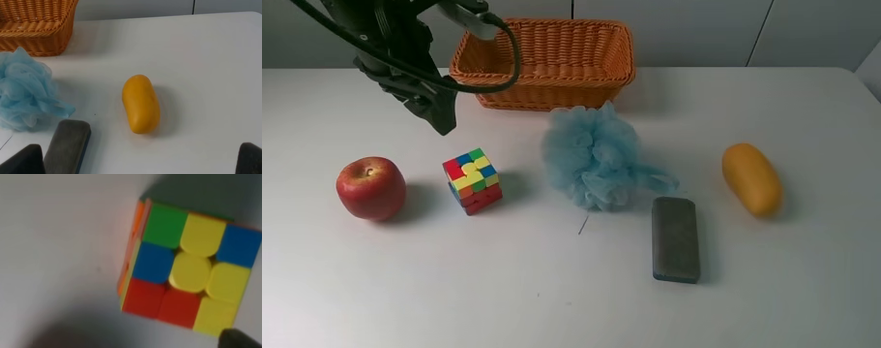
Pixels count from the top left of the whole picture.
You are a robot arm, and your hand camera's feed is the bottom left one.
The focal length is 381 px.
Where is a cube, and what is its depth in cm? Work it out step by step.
Position in the image: (189, 269)
Endpoints: (172, 323), (201, 214)
Size in the image = √((201 − 172)² + (323 − 214)²) = 113 px
Real size ≈ 5.8 cm
Distance from the camera = focal length × real size / size in the image = 381 × 5.8 / 113 = 19.6 cm
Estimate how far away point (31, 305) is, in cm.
26.2
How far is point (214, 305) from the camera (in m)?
0.196
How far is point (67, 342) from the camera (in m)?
0.265
